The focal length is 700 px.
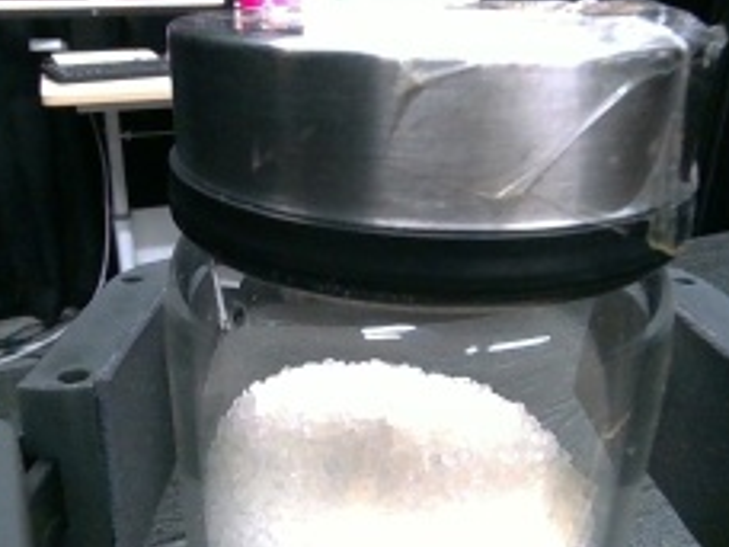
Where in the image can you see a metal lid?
(433,126)

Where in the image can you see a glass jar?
[420,491]

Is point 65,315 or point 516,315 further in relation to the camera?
point 65,315

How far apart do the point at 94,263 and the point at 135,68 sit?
701 mm

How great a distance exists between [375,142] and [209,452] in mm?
44

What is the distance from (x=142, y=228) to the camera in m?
1.58

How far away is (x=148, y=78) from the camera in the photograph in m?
1.27

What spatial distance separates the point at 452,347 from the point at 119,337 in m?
0.04

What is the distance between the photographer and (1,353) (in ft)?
5.55

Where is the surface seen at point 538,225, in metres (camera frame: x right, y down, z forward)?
(0.016, -0.004, 0.066)

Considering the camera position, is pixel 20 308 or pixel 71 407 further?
pixel 20 308

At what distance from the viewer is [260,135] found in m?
0.07

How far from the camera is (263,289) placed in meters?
0.07

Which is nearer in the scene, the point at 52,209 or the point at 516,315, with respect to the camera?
the point at 516,315

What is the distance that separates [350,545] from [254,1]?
1.59m

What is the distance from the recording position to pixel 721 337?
8.8 centimetres

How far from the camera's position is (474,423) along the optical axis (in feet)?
0.24

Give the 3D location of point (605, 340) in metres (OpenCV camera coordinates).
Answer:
(0.026, 0.007, 0.076)

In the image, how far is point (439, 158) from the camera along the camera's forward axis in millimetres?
63
